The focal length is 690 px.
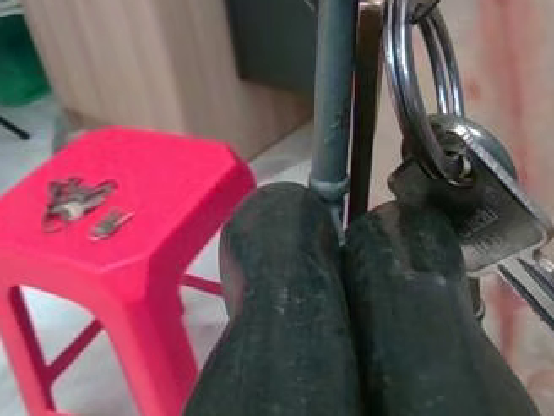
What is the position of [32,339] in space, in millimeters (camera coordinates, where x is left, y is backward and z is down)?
(333, -947, 179)

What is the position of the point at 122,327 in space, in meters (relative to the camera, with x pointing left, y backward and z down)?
(0.168, -0.757, 0.130)

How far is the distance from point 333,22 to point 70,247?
716 mm

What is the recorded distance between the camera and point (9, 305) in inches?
33.99

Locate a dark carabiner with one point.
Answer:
(338,5)

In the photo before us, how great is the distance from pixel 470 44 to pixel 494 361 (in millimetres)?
343

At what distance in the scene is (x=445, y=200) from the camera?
0.103m

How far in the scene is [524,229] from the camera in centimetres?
10.3

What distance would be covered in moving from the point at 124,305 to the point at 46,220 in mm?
157

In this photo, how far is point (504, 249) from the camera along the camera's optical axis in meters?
0.107

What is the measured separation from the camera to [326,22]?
97mm

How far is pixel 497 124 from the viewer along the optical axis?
0.401 m

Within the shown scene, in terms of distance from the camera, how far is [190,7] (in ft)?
4.530

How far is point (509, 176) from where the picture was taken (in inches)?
3.97

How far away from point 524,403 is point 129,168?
2.752ft
